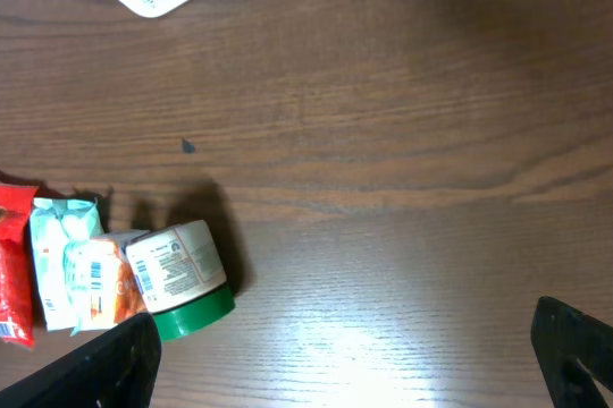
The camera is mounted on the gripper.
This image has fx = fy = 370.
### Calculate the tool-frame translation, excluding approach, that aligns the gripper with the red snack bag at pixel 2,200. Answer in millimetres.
To center the red snack bag at pixel 2,200 on the tool axis, the gripper moves 327 mm to the left and 75 mm down.

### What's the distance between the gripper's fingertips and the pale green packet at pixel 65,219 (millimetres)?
The pale green packet at pixel 65,219 is located 352 mm from the end effector's fingertips.

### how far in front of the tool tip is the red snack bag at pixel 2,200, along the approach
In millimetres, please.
Counting only the direction the gripper points, the red snack bag at pixel 2,200 is ahead of the jaw tips by 250 mm.

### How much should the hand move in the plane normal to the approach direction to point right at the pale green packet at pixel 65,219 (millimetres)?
In the gripper frame, pointing the fingers straight at the pale green packet at pixel 65,219 calls for a shift of 254 mm to the left and 85 mm down.

